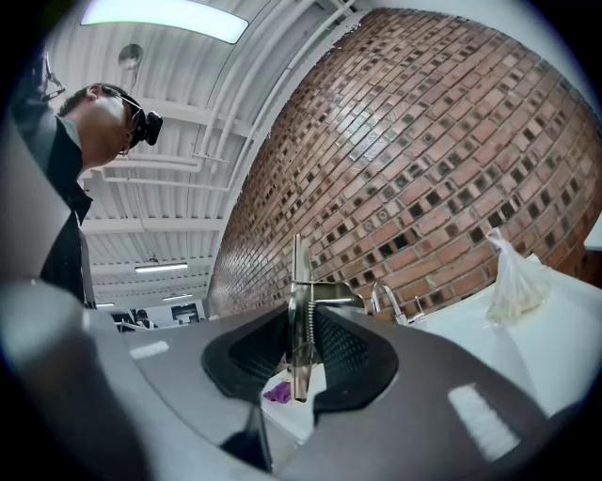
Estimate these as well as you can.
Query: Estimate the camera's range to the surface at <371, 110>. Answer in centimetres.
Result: Its depth is about 49.7 cm.
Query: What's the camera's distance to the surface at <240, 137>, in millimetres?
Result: Its depth is about 1384 mm.
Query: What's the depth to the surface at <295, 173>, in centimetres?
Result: Somewhere near 87.7 cm.
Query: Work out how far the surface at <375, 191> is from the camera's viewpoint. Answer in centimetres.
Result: Estimated at 53.2 cm.
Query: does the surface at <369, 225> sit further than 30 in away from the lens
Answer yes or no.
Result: no
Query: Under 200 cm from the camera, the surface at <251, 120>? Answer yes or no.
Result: yes
